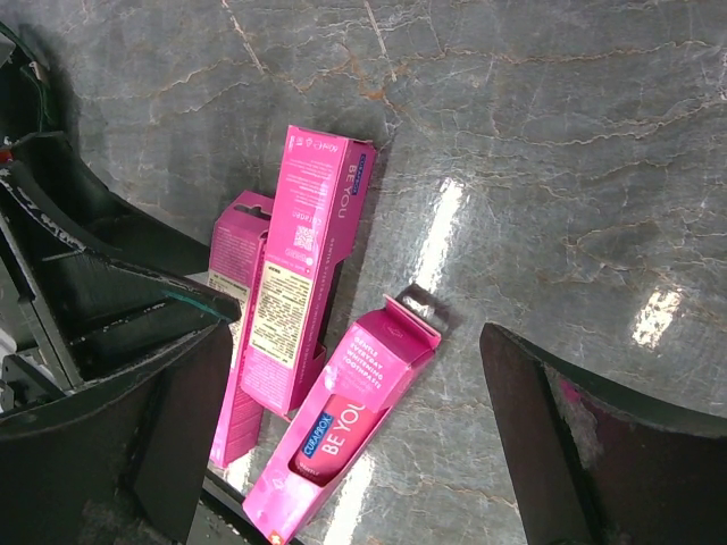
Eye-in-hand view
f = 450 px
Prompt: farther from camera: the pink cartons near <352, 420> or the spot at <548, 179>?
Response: the pink cartons near <352, 420>

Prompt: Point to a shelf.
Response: no shelf in this image

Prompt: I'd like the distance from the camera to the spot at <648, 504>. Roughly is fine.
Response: 6 cm

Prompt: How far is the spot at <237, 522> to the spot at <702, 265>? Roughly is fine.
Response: 35 cm

